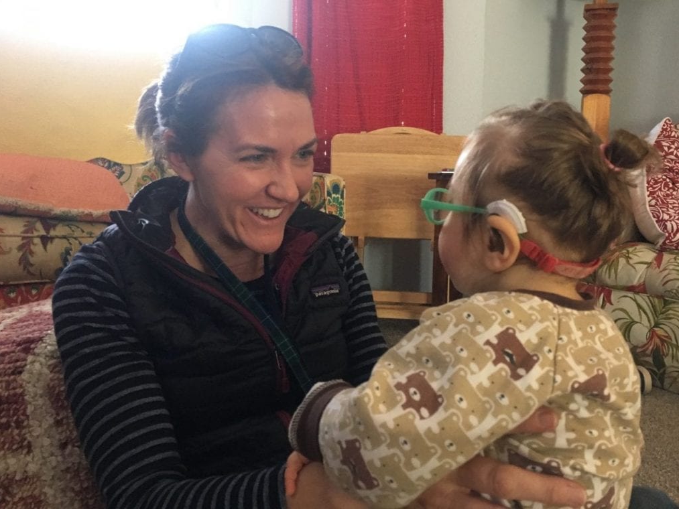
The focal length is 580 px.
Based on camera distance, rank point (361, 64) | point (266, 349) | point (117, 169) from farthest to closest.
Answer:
1. point (361, 64)
2. point (117, 169)
3. point (266, 349)

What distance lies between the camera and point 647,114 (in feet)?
10.0

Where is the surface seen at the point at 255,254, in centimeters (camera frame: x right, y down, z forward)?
(-15, 0, 100)

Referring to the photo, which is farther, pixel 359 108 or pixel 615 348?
pixel 359 108

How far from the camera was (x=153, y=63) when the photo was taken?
7.63 ft

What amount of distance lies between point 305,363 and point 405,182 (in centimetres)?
167

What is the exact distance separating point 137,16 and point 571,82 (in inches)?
85.5

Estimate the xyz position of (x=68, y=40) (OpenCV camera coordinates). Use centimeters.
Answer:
(-103, -82, 221)

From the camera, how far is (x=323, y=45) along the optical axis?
2.51 meters

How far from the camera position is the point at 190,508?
2.16 ft

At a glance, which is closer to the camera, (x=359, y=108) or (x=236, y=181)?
(x=236, y=181)

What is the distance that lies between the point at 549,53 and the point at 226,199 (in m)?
2.60

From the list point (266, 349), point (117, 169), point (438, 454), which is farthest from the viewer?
point (117, 169)

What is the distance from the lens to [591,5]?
2527 millimetres

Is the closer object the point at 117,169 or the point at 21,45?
the point at 117,169

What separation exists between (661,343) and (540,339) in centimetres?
180

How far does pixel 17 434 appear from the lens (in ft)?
2.13

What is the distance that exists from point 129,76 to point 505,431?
2200mm

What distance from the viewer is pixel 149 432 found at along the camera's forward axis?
2.32ft

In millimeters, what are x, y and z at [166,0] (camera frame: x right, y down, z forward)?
(-691, -1017, 2315)

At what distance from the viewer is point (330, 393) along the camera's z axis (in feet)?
2.07

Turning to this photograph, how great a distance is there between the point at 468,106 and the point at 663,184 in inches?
36.7

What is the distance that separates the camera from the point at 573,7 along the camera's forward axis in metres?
3.01
